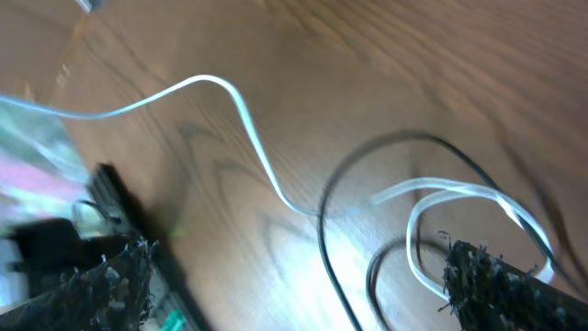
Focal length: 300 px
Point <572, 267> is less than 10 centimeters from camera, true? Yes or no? no
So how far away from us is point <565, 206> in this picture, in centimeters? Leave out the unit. 22.9
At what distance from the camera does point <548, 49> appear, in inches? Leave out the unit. 9.7
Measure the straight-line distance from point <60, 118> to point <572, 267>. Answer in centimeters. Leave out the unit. 94.2
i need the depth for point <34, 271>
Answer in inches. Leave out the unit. 13.1
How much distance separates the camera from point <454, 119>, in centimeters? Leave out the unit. 27.6
